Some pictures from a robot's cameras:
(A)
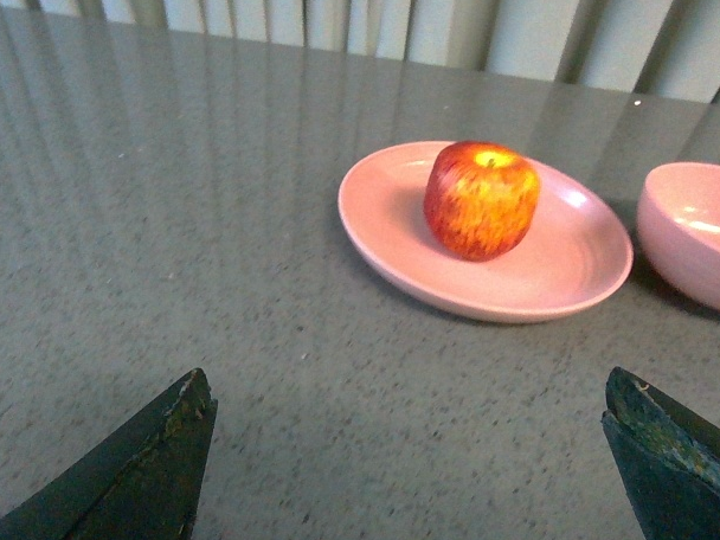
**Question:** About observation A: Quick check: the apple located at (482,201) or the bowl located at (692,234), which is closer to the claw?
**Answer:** the apple

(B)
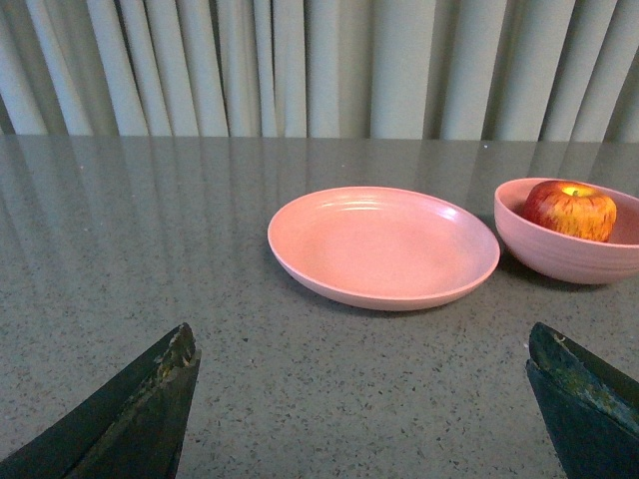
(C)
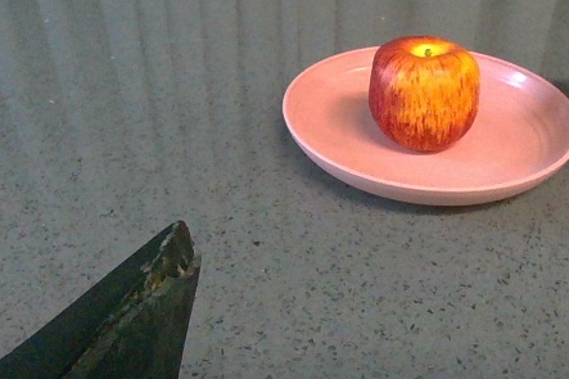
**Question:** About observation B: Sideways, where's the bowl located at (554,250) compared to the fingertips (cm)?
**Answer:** 16.6 centimeters right

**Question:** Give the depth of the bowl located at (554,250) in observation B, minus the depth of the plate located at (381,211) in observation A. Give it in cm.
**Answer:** -4.6 centimeters

